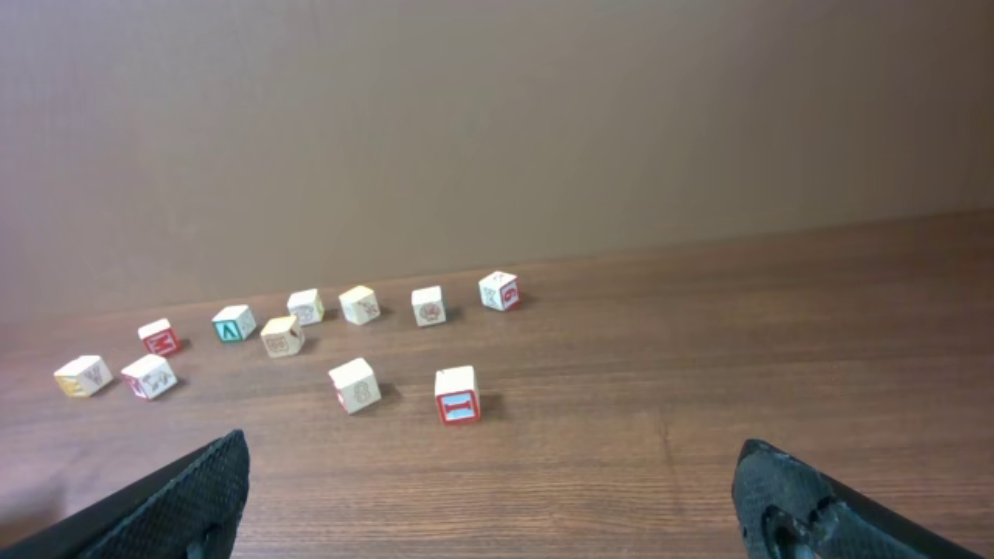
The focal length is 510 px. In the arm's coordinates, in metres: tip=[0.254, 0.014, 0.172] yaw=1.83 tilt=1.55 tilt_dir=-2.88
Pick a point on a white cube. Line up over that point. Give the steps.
White cube: pixel (353, 378)
Spot straight below the gripper: below the image
Gap right in the image ≈ -0.140 m
Gap up in the image ≈ 0.265 m
Image right, in the arm's axes = (cos(yaw), sin(yaw)) = (cos(1.83), sin(1.83)) = (-0.256, 0.967)
Image up, in the arm's axes = (-sin(yaw), cos(yaw)) = (-0.967, -0.256)
Move = gap right · image right + gap up · image up = -0.140 · (-0.256, 0.967) + 0.265 · (-0.967, -0.256) = (-0.220, -0.203) m
Goal = tip + move = (0.254, 0.014) + (-0.220, -0.203) = (0.034, -0.189) m
Length of the move = √((-0.220)² + (-0.203)²) = 0.299 m
Lined up before moving (within 0.02 m)? 0.299 ≥ 0.02, so no
